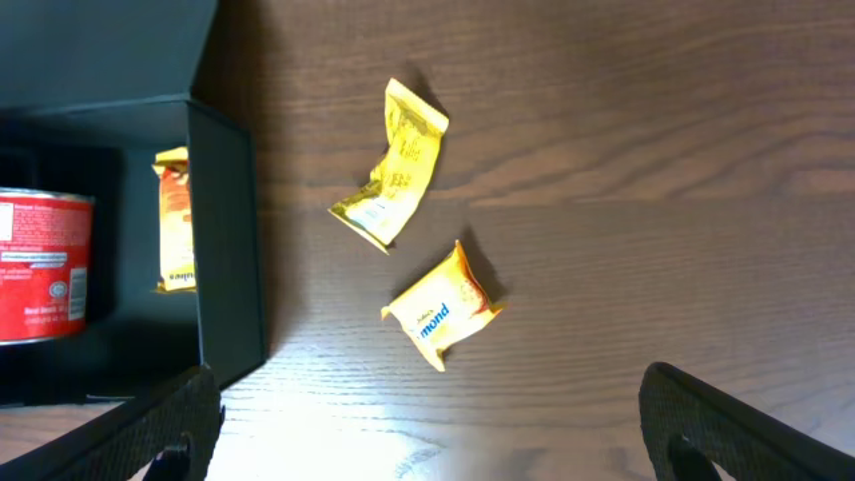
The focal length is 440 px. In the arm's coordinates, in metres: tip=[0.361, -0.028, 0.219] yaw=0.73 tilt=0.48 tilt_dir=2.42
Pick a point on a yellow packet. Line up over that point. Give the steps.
Yellow packet: pixel (376, 211)
Going straight down, the gripper lands at: (443, 303)
Error right in the picture ≈ -0.046 m
Error up in the picture ≈ 0.063 m
Picture right, in the arm's axes = (cos(yaw), sin(yaw)) = (cos(0.73), sin(0.73)) = (0.745, 0.667)
Picture up, in the arm's axes = (-sin(yaw), cos(yaw)) = (-0.667, 0.745)
Move = error right × picture right + error up × picture up = -0.046 × (0.745, 0.667) + 0.063 × (-0.667, 0.745) = (-0.076, 0.016) m
Target = tip + move = (0.361, -0.028) + (-0.076, 0.016) = (0.285, -0.012) m
Distance to move = √((-0.076)² + 0.016²) = 0.078 m
Lined up before moving (within 0.02 m)? 0.078 ≥ 0.02, so no
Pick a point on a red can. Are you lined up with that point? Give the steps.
Red can: pixel (46, 218)
Going straight down, the gripper lands at: (443, 303)
Error right in the picture ≈ -0.262 m
Error up in the picture ≈ 0.057 m
Picture right, in the arm's axes = (cos(yaw), sin(yaw)) = (cos(0.73), sin(0.73)) = (0.745, 0.667)
Picture up, in the arm's axes = (-sin(yaw), cos(yaw)) = (-0.667, 0.745)
Move = error right × picture right + error up × picture up = -0.262 × (0.745, 0.667) + 0.057 × (-0.667, 0.745) = (-0.233, -0.132) m
Target = tip + move = (0.361, -0.028) + (-0.233, -0.132) = (0.128, -0.160) m
Distance to move = √((-0.233)² + (-0.132)²) = 0.268 m
Lined up (within 0.02 m)? 0.268 ≥ 0.02, so no
